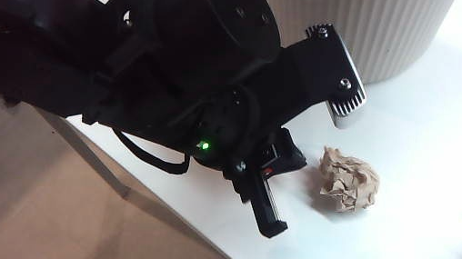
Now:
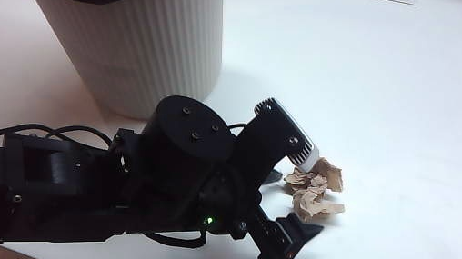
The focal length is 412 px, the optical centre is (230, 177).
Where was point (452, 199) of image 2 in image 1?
out of view
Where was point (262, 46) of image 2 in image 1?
out of view
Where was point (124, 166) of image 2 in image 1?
moved
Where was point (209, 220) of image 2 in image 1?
moved
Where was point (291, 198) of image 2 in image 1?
out of view
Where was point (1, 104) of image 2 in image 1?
hidden
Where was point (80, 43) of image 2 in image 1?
out of view
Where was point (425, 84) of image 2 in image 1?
out of view
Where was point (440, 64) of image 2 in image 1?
out of view
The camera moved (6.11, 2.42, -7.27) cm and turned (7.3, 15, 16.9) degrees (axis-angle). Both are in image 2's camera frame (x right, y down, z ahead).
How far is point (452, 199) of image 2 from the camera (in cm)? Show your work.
In image 1: out of view, so can't triangulate
Depth by eye ≈ 47.3 cm
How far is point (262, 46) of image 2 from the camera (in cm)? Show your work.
In image 1: out of view, so can't triangulate
Depth by eye ≈ 60.8 cm
